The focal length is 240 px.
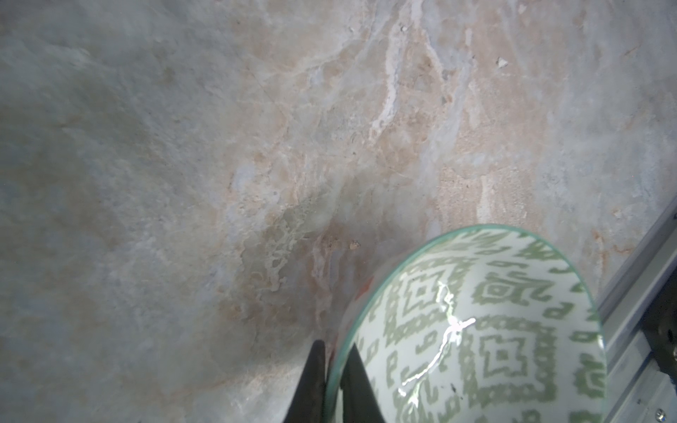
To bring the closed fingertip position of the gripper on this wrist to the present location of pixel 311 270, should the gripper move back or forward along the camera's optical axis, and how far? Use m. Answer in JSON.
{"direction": "forward", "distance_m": 0.030}

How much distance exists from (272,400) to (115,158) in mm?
127

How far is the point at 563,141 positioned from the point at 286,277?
0.716 ft

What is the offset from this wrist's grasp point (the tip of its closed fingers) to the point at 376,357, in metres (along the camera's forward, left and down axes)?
(0.025, -0.023, 0.016)

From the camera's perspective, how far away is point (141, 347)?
0.340 ft

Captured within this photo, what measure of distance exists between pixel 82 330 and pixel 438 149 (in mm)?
194

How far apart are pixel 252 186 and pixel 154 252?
50 mm

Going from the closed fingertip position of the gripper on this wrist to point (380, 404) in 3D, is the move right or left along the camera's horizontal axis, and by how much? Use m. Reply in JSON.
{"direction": "right", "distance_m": 0.024}

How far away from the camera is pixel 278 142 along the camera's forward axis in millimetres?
120

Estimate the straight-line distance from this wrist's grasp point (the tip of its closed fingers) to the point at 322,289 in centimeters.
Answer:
3.5

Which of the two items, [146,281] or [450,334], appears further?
[450,334]

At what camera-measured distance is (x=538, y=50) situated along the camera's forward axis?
169 mm

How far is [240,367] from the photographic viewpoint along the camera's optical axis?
0.114 metres

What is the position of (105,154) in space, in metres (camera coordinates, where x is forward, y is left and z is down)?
(0.100, 0.097, -0.025)

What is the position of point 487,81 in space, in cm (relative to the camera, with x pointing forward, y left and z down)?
(15.6, -10.2, -8.3)

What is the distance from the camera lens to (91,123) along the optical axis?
0.099 m

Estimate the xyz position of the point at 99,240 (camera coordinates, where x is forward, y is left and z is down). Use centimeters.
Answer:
(10.0, 9.9, 0.9)

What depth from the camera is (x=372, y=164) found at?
0.439 ft

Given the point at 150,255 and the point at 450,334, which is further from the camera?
the point at 450,334

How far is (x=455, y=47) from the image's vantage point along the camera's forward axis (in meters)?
0.149

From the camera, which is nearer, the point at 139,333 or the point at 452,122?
the point at 139,333

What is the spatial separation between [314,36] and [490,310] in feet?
0.542

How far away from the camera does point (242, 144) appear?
11.5 centimetres

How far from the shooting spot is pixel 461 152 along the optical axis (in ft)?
0.494

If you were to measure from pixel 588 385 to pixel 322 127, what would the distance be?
0.166m
